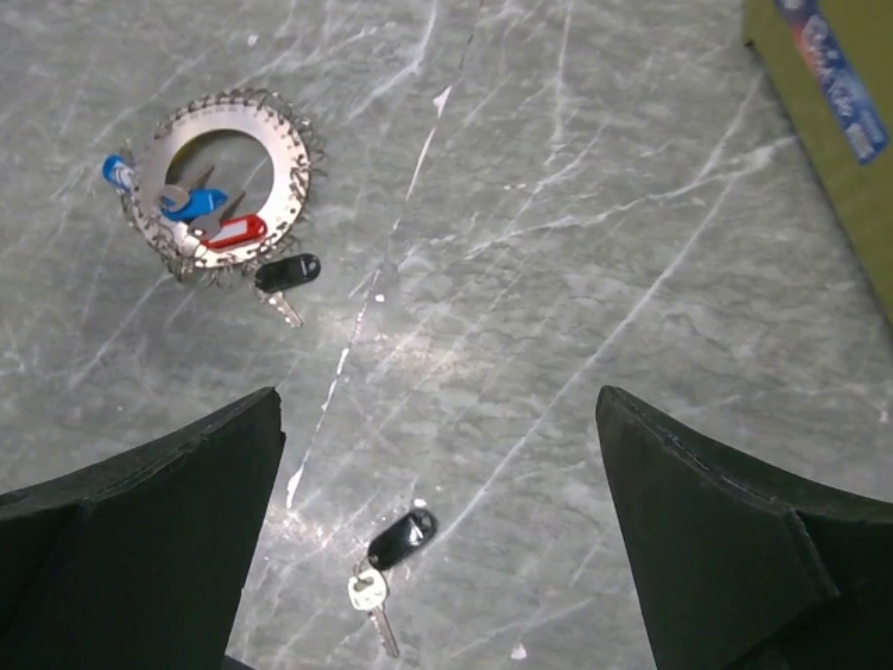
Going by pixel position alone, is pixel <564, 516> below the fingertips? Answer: yes
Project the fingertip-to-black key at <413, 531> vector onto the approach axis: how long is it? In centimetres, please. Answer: 4.5
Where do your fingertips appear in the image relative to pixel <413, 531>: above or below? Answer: above
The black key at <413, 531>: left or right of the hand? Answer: left
